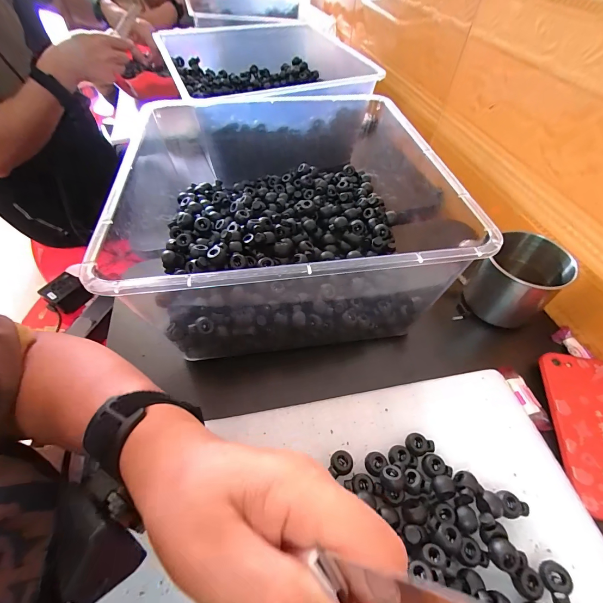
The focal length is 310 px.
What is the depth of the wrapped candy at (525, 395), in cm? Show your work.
Edge pixels: (505, 367), (549, 431)
Real span ≈ 7.4 cm
Span in pixels = √((549 − 505)² + (431 − 367)²) = 78 px
Distance = focal length × real span / span in pixels = 310 × 7.4 / 78 = 29.4 cm
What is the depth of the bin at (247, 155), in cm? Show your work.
Edge pixels: (84, 256), (503, 240)
Real span ≈ 50.6 cm
Span in pixels = √((503 − 84)² + (256 − 240)²) = 419 px
Distance = focal length × real span / span in pixels = 310 × 50.6 / 419 = 37.4 cm
